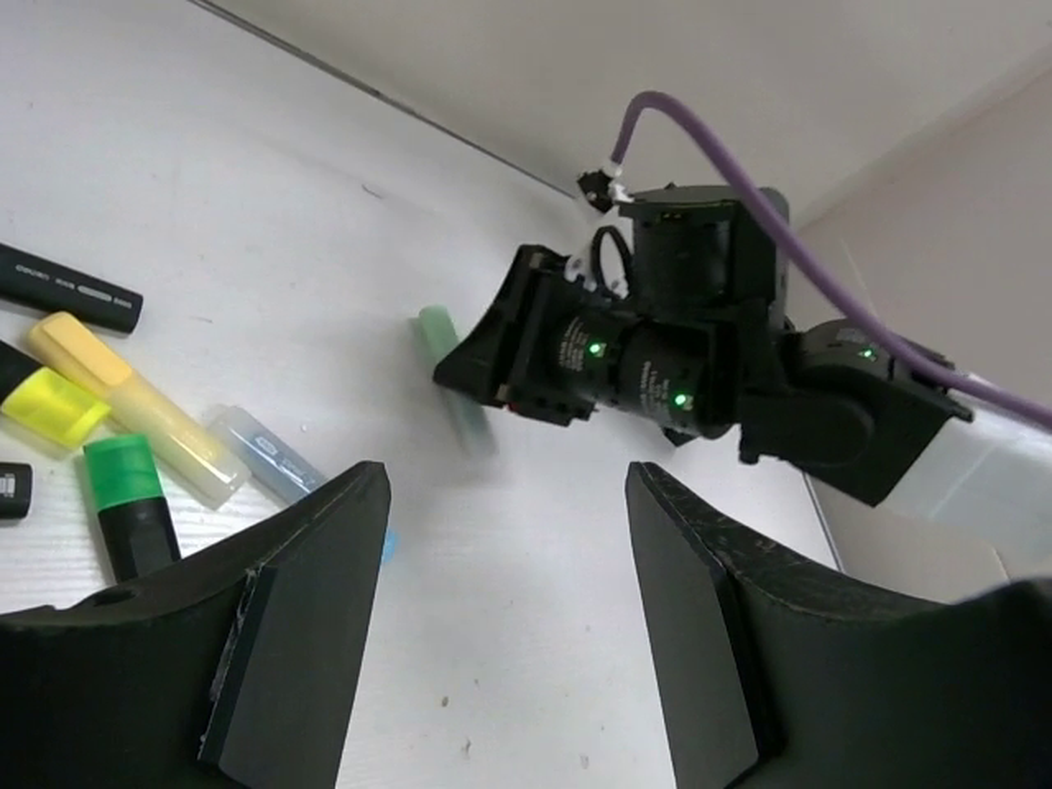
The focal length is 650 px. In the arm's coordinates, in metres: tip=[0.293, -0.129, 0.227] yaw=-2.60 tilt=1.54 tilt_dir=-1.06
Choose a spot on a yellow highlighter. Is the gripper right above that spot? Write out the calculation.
Yellow highlighter: at (59, 337)
Spot straight below the gripper: (206, 669)
Gap right in the picture ≈ -0.106 m
Gap up in the picture ≈ 0.122 m
Picture right, in the arm's axes = (cos(yaw), sin(yaw)) = (cos(-2.60), sin(-2.60)) = (-0.857, -0.516)
Picture up, in the arm's axes = (-sin(yaw), cos(yaw)) = (0.516, -0.857)
Move = gap right × picture right + gap up × picture up = -0.106 × (-0.857, -0.516) + 0.122 × (0.516, -0.857) = (0.154, -0.050) m
Target = tip + move = (0.293, -0.129) + (0.154, -0.050) = (0.447, -0.179) m
Distance to move = √(0.154² + (-0.050)²) = 0.162 m
Lined up (within 0.02 m)? 0.162 ≥ 0.02, so no
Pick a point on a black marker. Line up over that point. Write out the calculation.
Black marker: at (38, 283)
Spot straight below the gripper: (206, 669)
Gap right in the picture ≈ -0.125 m
Gap up in the picture ≈ 0.147 m
Picture right, in the arm's axes = (cos(yaw), sin(yaw)) = (cos(-2.60), sin(-2.60)) = (-0.857, -0.516)
Picture up, in the arm's axes = (-sin(yaw), cos(yaw)) = (0.516, -0.857)
Move = gap right × picture right + gap up × picture up = -0.125 × (-0.857, -0.516) + 0.147 × (0.516, -0.857) = (0.183, -0.061) m
Target = tip + move = (0.293, -0.129) + (0.183, -0.061) = (0.476, -0.190) m
Distance to move = √(0.183² + (-0.061)²) = 0.193 m
Lined up already (within 0.02 m)? 0.193 ≥ 0.02, so no
